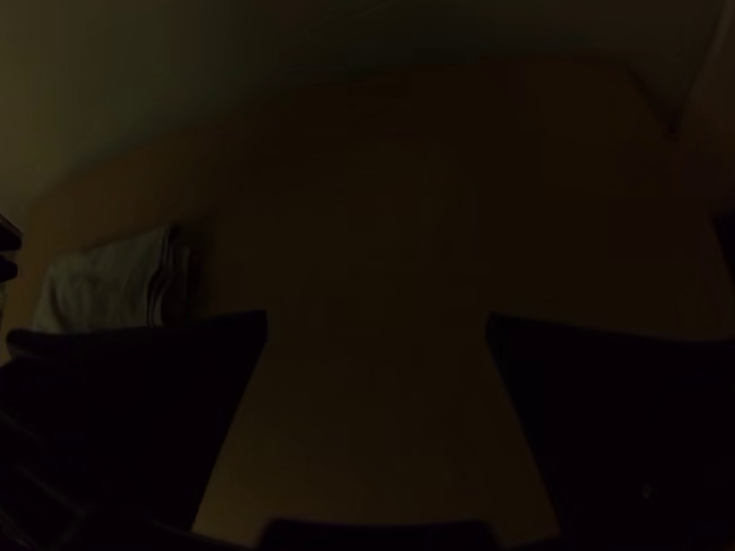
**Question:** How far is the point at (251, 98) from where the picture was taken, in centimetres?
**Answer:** 44.9 cm

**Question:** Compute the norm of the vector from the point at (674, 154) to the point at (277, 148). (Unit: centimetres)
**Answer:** 45.4 cm

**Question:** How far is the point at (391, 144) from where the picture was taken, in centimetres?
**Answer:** 33.8 cm

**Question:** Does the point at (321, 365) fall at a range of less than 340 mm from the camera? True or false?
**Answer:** true

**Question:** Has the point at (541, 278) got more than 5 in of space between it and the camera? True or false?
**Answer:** true

